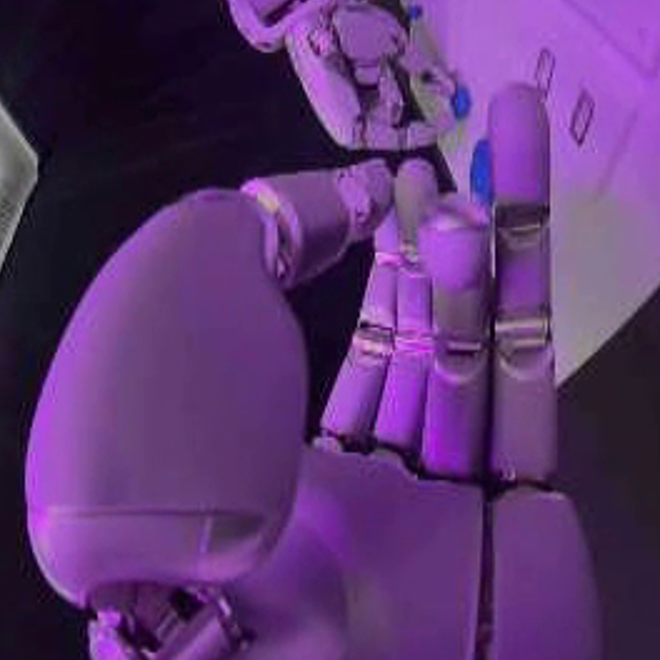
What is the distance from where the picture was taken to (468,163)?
1.069ft

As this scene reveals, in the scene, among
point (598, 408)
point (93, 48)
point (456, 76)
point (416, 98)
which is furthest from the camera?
point (93, 48)

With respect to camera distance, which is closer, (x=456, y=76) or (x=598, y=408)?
(x=598, y=408)

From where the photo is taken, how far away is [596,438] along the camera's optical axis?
0.669 ft

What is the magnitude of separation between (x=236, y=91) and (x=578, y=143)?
3.334ft

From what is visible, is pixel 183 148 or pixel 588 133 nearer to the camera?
pixel 588 133

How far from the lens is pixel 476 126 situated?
279 mm

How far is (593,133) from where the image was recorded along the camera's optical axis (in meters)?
0.14

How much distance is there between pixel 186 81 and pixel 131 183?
1.202 feet

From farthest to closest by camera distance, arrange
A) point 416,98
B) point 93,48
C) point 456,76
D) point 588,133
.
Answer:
point 93,48
point 416,98
point 456,76
point 588,133

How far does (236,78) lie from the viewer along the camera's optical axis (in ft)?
3.06

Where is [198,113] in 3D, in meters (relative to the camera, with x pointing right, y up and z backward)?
(-0.418, 0.542, -0.934)

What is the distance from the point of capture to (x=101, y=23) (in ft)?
2.36

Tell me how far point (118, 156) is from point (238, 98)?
0.46 m

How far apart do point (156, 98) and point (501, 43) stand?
1.20m

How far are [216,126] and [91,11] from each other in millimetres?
526

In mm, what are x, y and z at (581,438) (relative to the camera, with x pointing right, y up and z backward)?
(190, -73, -220)

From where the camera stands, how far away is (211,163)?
0.86m

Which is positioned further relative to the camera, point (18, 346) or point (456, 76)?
point (18, 346)

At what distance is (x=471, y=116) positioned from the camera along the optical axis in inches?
11.11

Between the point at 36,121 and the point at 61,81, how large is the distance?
0.23m

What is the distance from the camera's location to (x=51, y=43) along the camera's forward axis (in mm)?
707

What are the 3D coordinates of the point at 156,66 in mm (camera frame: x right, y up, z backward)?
(-580, 687, -890)
